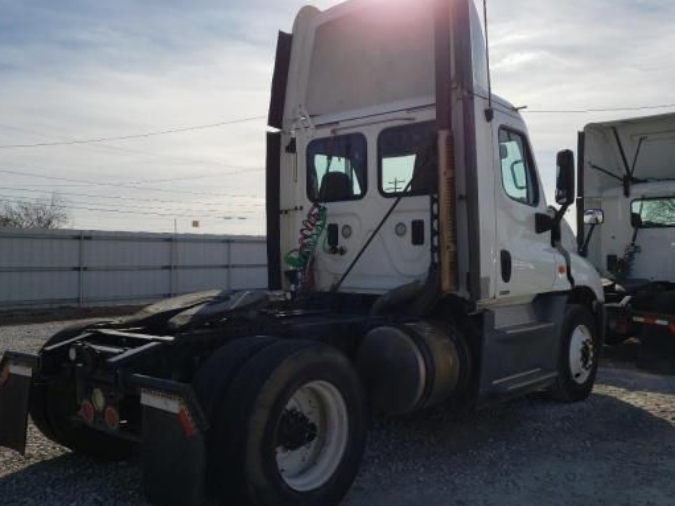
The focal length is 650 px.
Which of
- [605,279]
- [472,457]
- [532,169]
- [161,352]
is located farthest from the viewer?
[605,279]

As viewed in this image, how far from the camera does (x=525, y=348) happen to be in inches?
237

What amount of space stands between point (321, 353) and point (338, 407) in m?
0.43

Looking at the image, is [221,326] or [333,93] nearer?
[221,326]

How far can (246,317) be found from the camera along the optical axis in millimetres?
4699

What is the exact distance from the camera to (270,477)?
363 centimetres

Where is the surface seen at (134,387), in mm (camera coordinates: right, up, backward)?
(-1164, -770, -3761)

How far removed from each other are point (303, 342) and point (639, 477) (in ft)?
9.05

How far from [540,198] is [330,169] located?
2.12 metres

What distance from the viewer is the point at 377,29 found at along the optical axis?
20.0 ft

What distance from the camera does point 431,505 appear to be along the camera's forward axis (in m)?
4.27

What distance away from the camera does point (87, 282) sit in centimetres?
1852

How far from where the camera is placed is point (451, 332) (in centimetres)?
540

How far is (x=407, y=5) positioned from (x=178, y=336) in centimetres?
365

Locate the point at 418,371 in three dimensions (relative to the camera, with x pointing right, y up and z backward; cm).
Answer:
(58, -86, -474)

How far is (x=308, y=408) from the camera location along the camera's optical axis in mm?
4184

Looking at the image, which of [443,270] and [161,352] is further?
[443,270]

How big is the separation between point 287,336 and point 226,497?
1.26m

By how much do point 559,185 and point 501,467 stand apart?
107 inches

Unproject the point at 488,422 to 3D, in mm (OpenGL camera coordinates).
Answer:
(1436, -1609, -6257)

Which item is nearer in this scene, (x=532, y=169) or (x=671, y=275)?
(x=532, y=169)

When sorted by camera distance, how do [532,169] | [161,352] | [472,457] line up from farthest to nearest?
[532,169] > [472,457] > [161,352]

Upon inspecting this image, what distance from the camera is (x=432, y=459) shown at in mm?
5190
